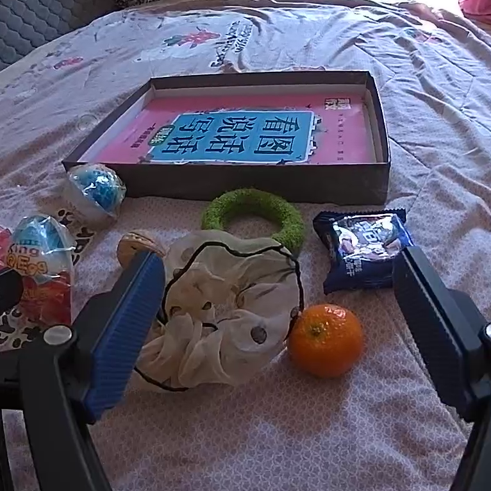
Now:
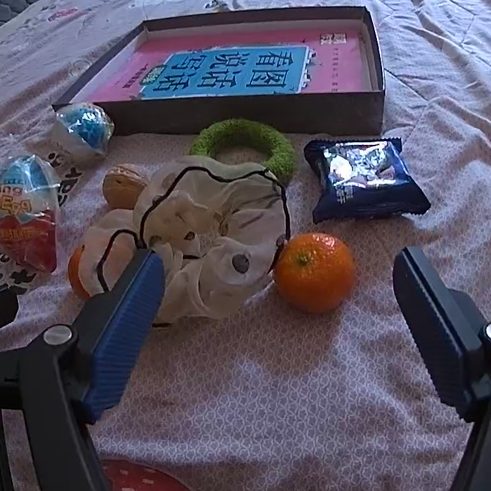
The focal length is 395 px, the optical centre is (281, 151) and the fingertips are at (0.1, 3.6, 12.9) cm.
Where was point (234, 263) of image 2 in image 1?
[253, 334]
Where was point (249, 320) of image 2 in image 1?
[263, 385]
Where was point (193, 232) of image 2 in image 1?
[210, 303]
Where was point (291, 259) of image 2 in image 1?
[304, 330]
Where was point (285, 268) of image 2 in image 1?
[299, 338]
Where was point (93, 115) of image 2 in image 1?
[106, 179]
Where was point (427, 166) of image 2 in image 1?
[430, 235]
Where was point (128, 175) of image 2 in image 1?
[143, 242]
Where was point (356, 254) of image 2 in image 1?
[363, 322]
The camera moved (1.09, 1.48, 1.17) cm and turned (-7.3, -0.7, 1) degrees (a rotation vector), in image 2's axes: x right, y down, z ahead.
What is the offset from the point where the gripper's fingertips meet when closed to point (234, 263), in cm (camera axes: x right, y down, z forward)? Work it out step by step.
Match in image 1: (253, 334)
Lens distortion: large, but it has little effect on this depth
With the camera's turn undone = (253, 334) rotated by (7.3, 0.7, -1) degrees = (262, 276)
Shift in x = 262 - 234 = 28 px
Pixels from centre = 262 - 281 = -19 px
Depth = (focal length · move right - pixels from centre · move ahead) / shift = (395 · 1.09 - (-19) · 1.17) / 28 = (430.55 - (-22.23)) / 28 = 452.78 / 28 = 16.2 cm
Right of the camera = (x - centre x) · depth / focal length = (234 - 281) · 16.2 / 395 = -1.9 cm
Down from the camera = (y - centre y) · depth / focal length = (263 - 151) · 16.2 / 395 = 4.6 cm
From the fingertips = (right, down, depth) - fingertips = (-1.9, 4.6, 16.2) - (0.1, 3.6, 12.9) = (-2.0, 1.0, 3.3) cm
Between the fingers? no
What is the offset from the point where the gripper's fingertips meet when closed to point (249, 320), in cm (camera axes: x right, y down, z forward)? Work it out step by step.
Match in image 1: (263, 385)
Lens distortion: large, but it has little effect on this depth
With the camera's turn undone = (263, 385) rotated by (7.3, 0.7, -1) degrees = (272, 322)
Shift in x = 272 - 249 = 23 px
Pixels from centre = 272 - 281 = -9 px
Depth = (focal length · move right - pixels from centre · move ahead) / shift = (395 · 1.09 - (-9) · 1.17) / 23 = (430.55 - (-10.53)) / 23 = 441.08 / 23 = 19.2 cm
Right of the camera ≈ -1.7 cm
Down from the camera ≈ 8.8 cm
From the fingertips = (right, down, depth) - fingertips = (-1.7, 8.8, 19.2) - (0.1, 3.6, 12.9) = (-1.8, 5.2, 6.3) cm
Between the fingers? no
